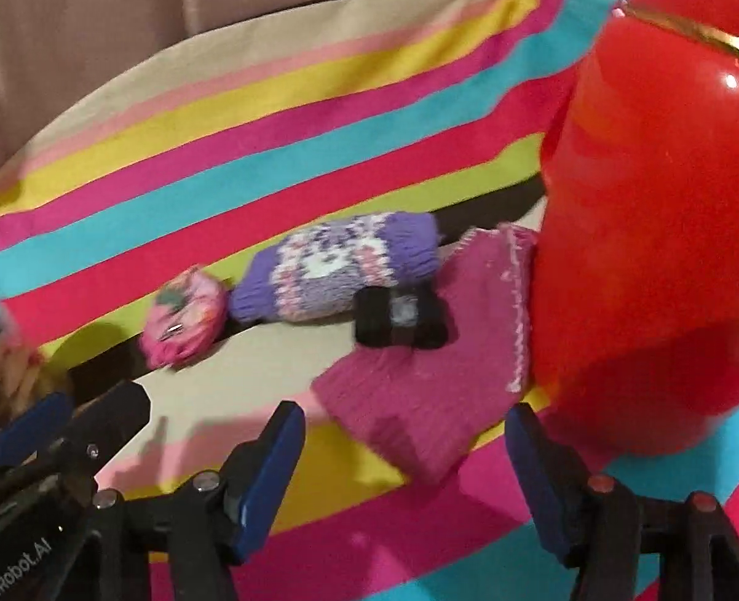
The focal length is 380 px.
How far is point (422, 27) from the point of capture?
0.375m

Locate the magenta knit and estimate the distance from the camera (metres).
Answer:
(425, 398), 0.169 metres

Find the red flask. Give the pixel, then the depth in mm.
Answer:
(702,219), 63 mm

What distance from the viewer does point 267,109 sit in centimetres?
37.0

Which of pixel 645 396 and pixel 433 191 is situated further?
pixel 433 191

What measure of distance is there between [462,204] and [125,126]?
14.82 inches

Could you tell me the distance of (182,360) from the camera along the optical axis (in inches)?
8.81

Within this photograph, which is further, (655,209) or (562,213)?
(562,213)

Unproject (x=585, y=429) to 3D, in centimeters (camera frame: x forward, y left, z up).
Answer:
(14.4, -9.7, -5.9)

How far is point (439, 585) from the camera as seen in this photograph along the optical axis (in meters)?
0.123

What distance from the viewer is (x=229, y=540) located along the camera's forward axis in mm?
62

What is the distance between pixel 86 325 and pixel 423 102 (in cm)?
41.3

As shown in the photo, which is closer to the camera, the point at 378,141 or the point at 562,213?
the point at 562,213

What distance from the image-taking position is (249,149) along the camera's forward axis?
36.7 centimetres

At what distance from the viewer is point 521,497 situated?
0.140 meters

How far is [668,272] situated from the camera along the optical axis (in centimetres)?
7.8

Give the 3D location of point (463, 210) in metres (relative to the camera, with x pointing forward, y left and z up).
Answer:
(0.278, -0.071, 0.069)

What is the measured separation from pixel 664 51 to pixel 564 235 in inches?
2.87

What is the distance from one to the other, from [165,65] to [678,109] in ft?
1.502
